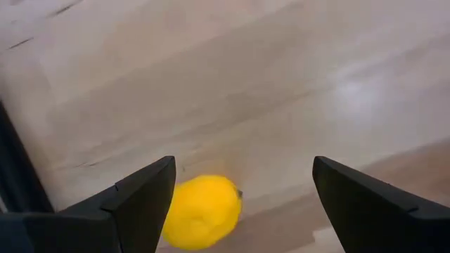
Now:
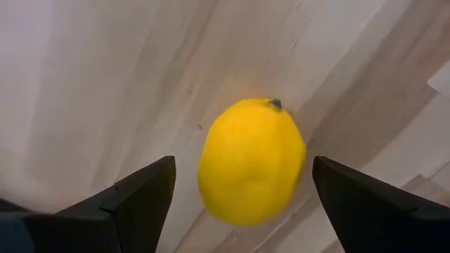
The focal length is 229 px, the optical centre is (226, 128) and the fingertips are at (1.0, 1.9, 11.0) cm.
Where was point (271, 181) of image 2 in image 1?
[211, 225]
